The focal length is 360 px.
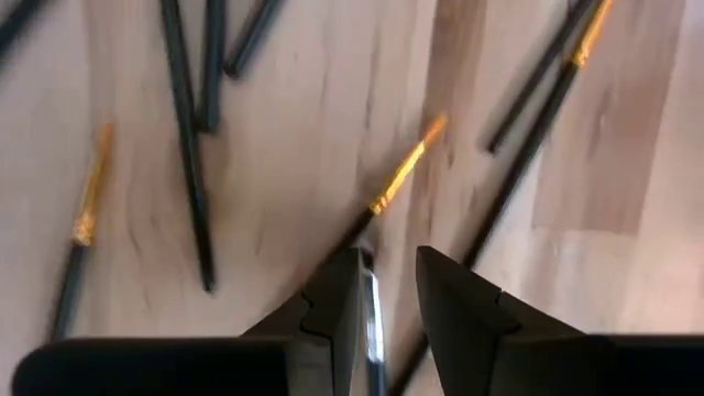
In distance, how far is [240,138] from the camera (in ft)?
0.35

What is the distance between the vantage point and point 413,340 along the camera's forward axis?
0.398ft

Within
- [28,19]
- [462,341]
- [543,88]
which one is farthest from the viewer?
[543,88]

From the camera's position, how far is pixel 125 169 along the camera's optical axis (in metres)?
0.10

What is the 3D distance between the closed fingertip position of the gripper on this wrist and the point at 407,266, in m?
0.01

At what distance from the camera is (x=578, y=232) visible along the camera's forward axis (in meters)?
0.13

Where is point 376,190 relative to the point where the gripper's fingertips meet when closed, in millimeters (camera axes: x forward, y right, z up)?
(4, -5, 21)

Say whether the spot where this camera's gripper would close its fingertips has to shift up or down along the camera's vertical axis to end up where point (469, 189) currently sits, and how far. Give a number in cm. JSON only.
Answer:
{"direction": "up", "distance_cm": 2.1}

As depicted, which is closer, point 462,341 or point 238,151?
point 462,341

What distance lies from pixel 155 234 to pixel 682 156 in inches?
7.16

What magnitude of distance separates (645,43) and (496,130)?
61 mm

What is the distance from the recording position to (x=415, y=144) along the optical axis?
0.11 metres

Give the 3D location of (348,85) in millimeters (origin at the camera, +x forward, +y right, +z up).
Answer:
(109, -3, 34)

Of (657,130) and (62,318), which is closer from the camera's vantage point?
(62,318)

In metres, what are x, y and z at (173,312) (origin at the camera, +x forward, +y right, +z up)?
(0.109, -0.057, -0.035)

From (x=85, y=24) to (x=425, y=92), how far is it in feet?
0.32

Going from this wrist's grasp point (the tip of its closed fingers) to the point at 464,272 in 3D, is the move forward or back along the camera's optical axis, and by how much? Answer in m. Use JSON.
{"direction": "back", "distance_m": 0.025}

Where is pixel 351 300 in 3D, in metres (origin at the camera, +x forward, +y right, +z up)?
(0.080, -0.002, -0.023)

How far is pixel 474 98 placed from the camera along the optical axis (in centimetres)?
11.5

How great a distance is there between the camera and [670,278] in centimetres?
13.4

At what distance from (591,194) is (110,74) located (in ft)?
0.52

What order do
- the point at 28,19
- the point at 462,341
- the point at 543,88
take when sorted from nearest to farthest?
the point at 462,341, the point at 28,19, the point at 543,88

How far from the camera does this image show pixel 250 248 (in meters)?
0.11

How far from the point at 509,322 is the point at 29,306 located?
13.0cm

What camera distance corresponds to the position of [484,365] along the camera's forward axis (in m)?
0.06
